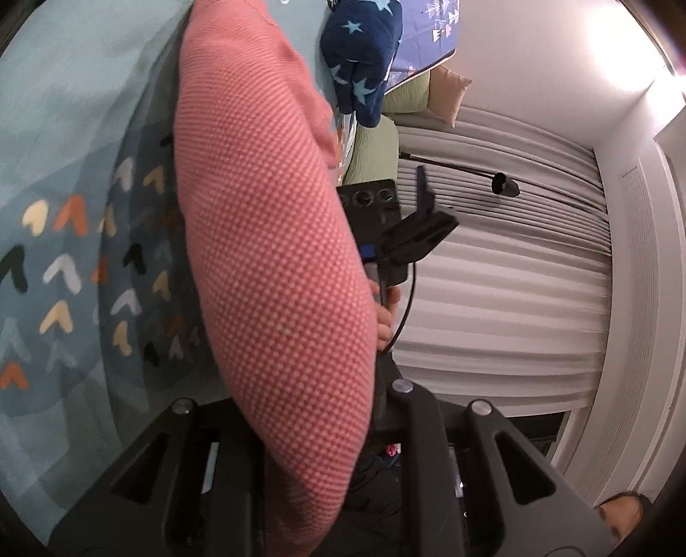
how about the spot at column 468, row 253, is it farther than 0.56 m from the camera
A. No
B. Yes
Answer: B.
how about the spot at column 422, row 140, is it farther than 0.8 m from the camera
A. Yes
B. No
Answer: A.
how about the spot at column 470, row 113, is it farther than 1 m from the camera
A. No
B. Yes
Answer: B.
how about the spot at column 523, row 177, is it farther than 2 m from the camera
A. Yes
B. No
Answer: B.
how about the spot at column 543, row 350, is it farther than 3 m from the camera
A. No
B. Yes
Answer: A.
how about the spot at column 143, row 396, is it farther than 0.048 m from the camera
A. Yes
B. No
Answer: A.
